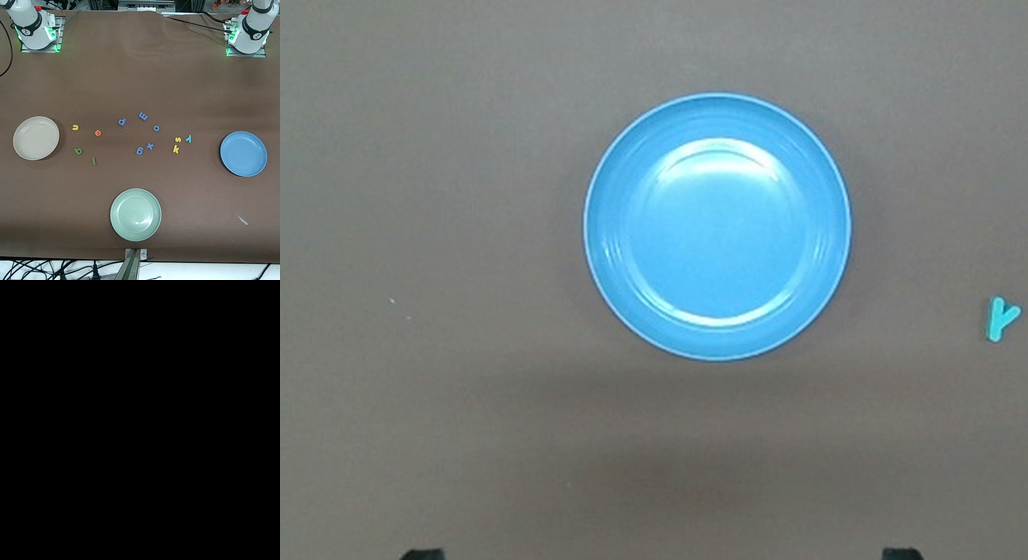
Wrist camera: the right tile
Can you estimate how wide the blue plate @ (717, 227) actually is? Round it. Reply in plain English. Maybe 0.20 m.
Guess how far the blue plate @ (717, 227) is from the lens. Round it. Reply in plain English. Approximately 0.56 m.
